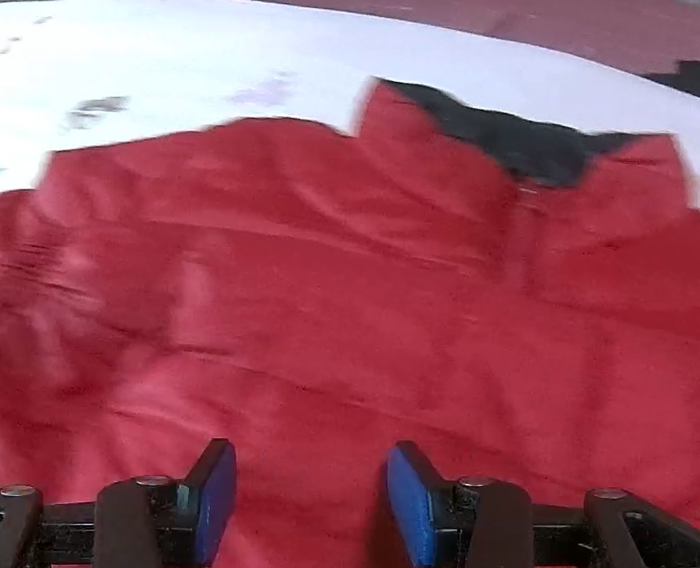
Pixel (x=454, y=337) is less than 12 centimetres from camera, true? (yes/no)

no

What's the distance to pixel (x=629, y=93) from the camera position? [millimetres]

Around 394 millimetres.

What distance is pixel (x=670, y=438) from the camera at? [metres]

It's 0.181 metres away.

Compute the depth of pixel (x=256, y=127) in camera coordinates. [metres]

Depth: 0.296 metres.

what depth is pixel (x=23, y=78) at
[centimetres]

Looks like 40.0 centimetres.

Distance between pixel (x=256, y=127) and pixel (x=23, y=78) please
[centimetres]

Roughly 24.0 centimetres.

